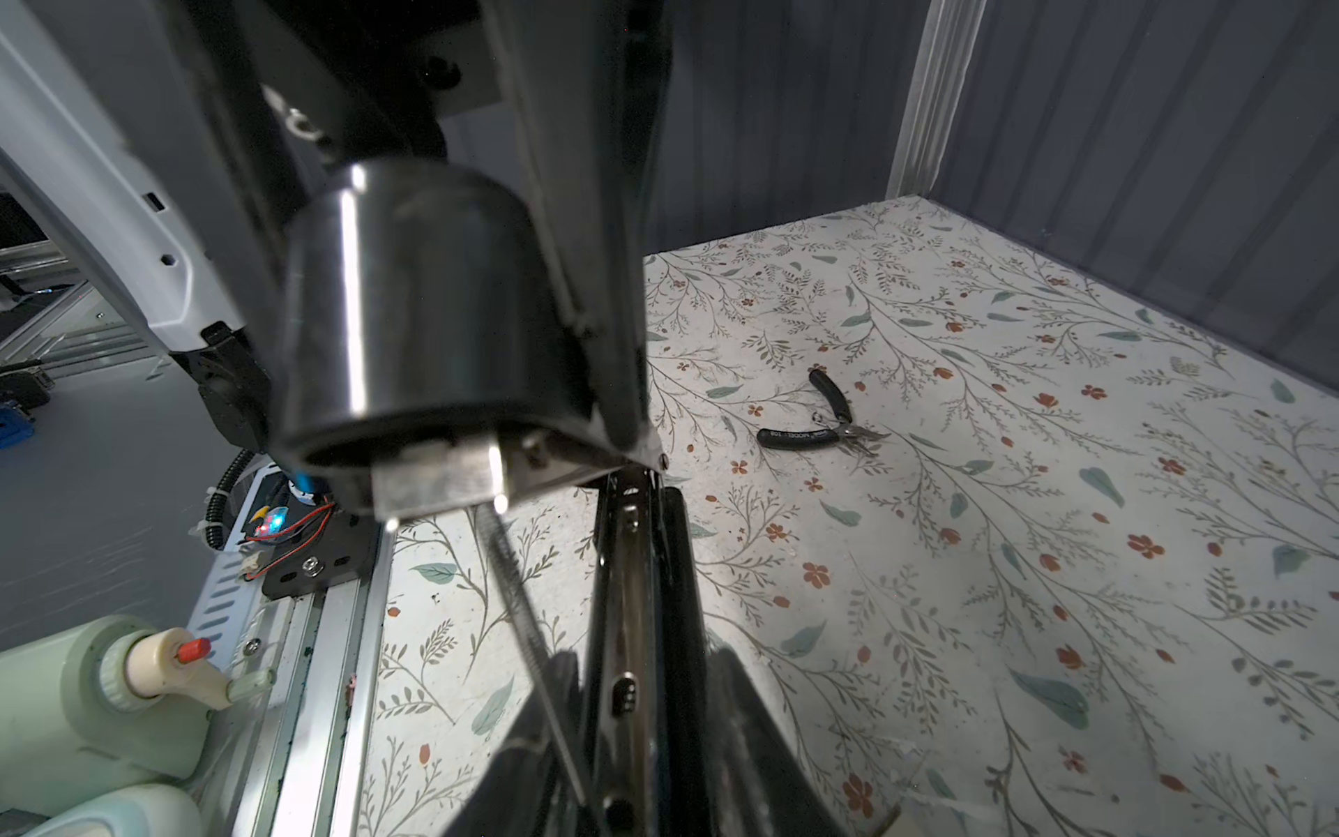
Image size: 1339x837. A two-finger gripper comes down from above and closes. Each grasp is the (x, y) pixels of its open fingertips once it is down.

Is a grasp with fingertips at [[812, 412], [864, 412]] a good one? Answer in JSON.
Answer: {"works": true}

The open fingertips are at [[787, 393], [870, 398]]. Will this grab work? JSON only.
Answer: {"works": true}

